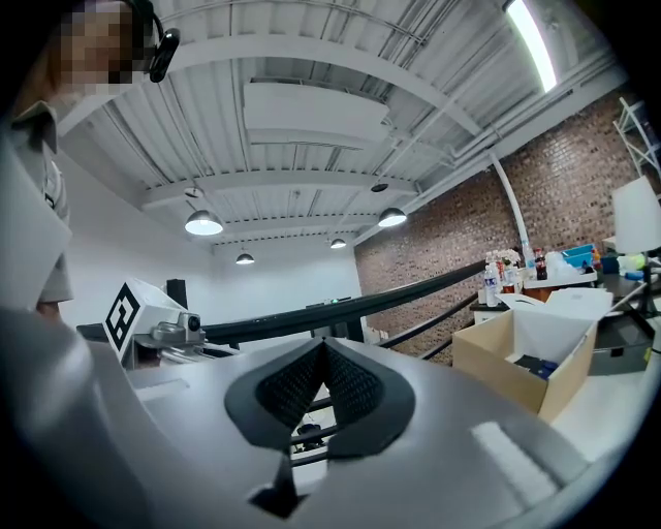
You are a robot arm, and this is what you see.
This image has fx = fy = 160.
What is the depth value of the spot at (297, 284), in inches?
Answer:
230.7 inches
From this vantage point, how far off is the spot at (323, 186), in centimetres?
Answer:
259.1 centimetres
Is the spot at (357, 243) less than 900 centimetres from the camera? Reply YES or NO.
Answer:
YES
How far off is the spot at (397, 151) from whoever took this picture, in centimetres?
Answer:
224.1 centimetres
